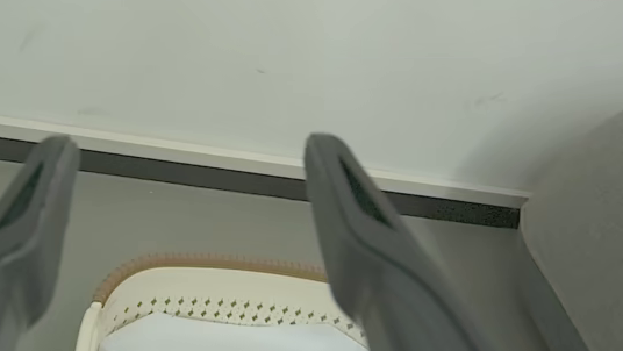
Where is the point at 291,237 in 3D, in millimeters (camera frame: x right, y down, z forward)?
(-29, 83, 796)

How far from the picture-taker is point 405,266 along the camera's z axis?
8.1cm

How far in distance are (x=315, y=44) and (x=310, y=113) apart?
0.103 m

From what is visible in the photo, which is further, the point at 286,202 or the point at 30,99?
the point at 286,202

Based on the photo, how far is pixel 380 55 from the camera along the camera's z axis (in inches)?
28.29

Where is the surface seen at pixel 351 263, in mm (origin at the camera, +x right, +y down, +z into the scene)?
(5, 13, 88)

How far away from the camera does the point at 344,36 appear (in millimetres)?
689

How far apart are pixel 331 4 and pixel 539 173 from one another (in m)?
0.442

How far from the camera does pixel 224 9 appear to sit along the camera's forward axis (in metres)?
0.631

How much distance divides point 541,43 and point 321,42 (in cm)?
27.1

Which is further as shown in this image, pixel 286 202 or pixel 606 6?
pixel 286 202

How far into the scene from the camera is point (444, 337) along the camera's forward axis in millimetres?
73

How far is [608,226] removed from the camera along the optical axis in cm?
66.8

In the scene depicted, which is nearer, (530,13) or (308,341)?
(308,341)

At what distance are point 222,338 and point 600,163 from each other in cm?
44.8

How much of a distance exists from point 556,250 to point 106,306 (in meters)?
0.515

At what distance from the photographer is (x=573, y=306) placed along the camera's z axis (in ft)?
2.289

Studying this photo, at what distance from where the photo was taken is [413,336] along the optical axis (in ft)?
0.242

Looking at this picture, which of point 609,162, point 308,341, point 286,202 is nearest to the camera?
point 308,341

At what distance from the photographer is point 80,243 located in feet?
2.163

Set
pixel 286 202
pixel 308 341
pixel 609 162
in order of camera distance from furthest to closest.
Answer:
pixel 286 202
pixel 609 162
pixel 308 341

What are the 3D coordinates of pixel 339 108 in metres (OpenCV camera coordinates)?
(0.036, -0.088, 0.763)

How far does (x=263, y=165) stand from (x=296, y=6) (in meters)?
0.235
